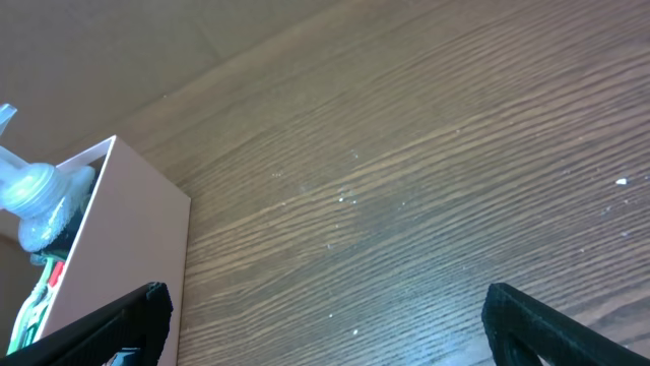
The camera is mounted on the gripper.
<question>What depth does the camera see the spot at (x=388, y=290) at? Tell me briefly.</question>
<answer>The depth of the spot at (x=388, y=290) is 22.1 centimeters.</answer>
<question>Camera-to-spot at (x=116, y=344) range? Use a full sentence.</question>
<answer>From where the picture was taken, the spot at (x=116, y=344) is about 7.4 centimeters away.</answer>
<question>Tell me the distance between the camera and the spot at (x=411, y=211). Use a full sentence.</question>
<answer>The z-distance from the camera to the spot at (x=411, y=211) is 25.1 centimeters.</answer>
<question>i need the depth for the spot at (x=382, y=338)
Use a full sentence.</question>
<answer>The camera's distance to the spot at (x=382, y=338) comes out to 20.4 centimeters.</answer>
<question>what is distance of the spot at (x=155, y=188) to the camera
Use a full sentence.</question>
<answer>Relative to the camera, the spot at (x=155, y=188) sits at a depth of 31.7 centimeters.</answer>
